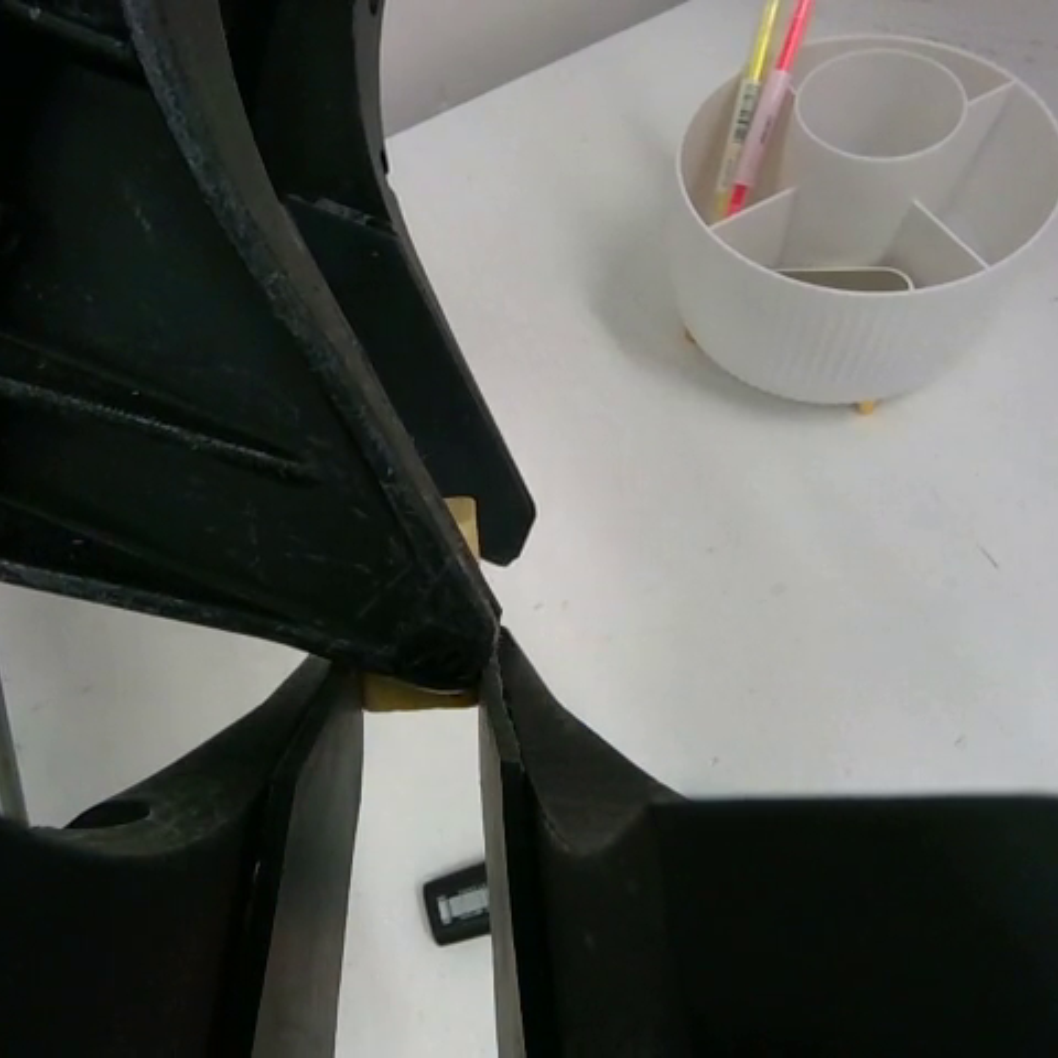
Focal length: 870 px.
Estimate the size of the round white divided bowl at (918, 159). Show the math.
Physical size: about 16.5 cm
Edge pixels: (745, 382), (945, 47)
Apparent size = sqrt((945 - 745)^2 + (382 - 47)^2) = 390 px
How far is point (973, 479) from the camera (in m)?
0.380
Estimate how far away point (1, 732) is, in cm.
40.4
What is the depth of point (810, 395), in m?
0.386
